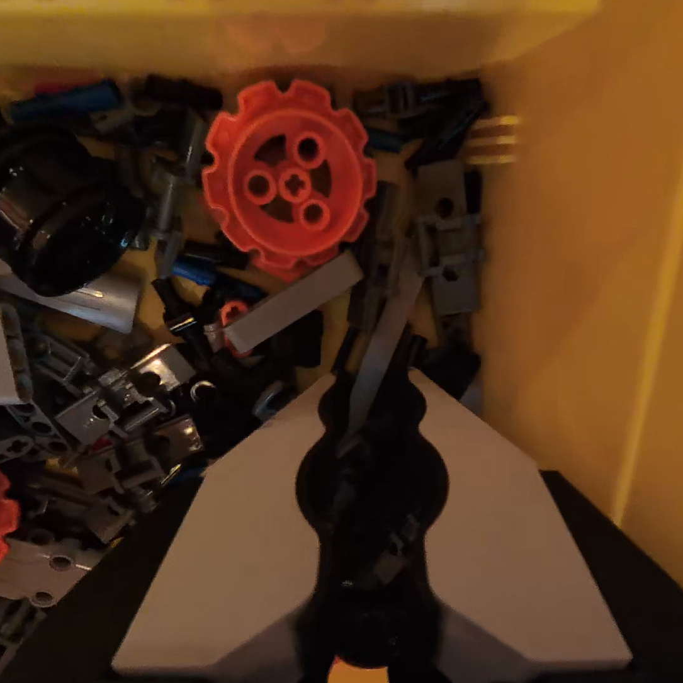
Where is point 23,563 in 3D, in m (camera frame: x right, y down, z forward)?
(-0.094, 0.067, 0.149)

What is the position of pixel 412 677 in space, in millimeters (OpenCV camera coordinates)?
(25, 118, 159)

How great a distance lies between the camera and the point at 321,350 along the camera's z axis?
0.488 ft

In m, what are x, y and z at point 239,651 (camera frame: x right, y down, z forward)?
(-0.013, 0.040, 0.061)

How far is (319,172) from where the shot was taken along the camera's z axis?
13.1 centimetres

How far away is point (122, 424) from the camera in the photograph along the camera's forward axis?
0.465ft

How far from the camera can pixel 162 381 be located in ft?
0.468

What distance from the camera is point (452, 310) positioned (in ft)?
0.475

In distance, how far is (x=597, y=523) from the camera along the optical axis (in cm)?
7.7

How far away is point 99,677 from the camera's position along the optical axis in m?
0.059

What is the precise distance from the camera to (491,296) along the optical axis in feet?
0.463

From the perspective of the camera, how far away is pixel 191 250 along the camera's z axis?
0.453ft
